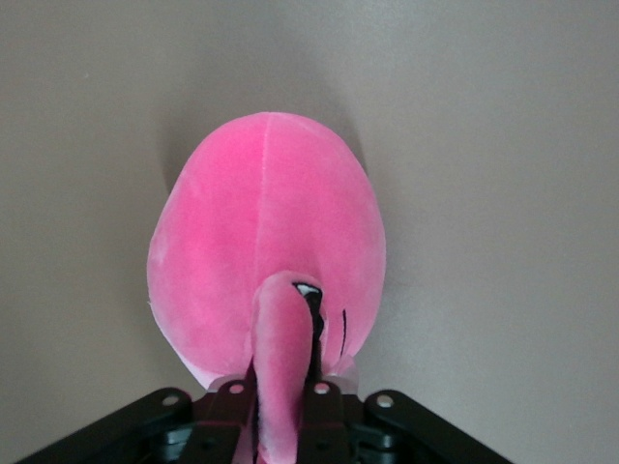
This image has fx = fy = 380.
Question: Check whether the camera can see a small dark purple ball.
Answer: no

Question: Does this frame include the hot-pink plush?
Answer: yes

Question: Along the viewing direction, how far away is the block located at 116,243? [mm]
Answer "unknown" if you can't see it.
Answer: unknown

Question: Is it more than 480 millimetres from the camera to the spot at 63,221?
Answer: no

